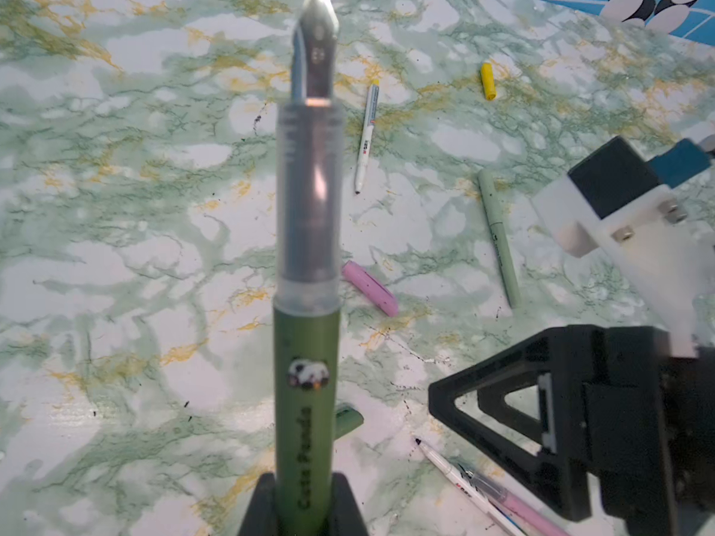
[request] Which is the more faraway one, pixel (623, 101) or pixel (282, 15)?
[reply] pixel (623, 101)
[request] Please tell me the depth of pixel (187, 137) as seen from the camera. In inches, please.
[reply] 13.3 in
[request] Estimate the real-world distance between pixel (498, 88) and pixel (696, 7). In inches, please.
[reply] 16.9 in
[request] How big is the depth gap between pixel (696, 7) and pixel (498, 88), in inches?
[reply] 7.2 in
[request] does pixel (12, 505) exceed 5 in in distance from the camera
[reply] yes
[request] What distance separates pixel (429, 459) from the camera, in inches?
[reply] 13.0 in
